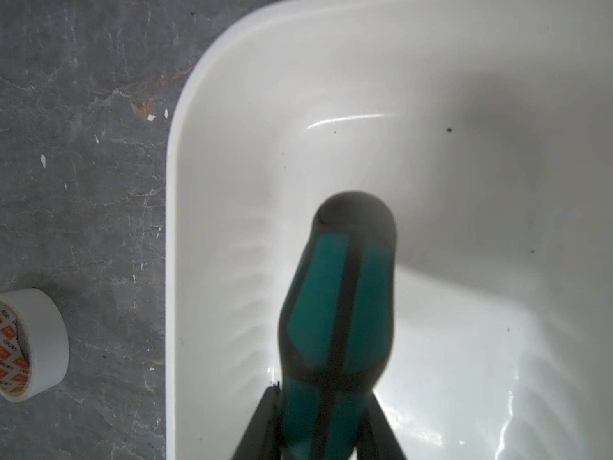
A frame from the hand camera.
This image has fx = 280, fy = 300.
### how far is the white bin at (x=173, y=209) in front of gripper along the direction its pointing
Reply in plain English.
Looking down the gripper's axis, the fingertips are behind the white bin at (x=173, y=209) by 3.9 centimetres.

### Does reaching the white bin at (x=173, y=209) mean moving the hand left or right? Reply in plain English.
The side of the gripper that the white bin at (x=173, y=209) is on is the left.

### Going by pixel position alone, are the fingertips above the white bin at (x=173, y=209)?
No.

